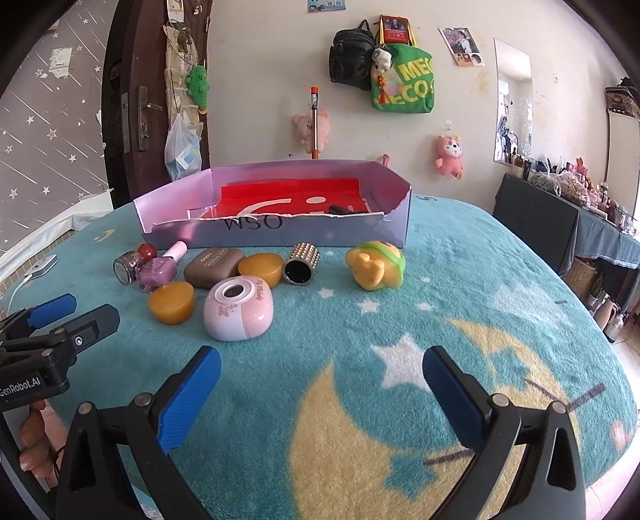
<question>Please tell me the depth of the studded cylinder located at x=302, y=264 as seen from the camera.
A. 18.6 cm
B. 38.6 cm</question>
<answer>A</answer>
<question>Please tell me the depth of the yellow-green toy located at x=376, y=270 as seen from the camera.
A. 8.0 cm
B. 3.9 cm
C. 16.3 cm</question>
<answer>C</answer>
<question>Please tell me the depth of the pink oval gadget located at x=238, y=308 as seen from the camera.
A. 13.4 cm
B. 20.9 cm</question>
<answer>A</answer>
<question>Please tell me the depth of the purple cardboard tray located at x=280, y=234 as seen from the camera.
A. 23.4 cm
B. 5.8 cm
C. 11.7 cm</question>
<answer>A</answer>
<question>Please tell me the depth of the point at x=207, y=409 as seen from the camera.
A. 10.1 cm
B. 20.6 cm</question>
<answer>A</answer>
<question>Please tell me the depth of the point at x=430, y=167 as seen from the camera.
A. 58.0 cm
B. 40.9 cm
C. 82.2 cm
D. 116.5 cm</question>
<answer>D</answer>
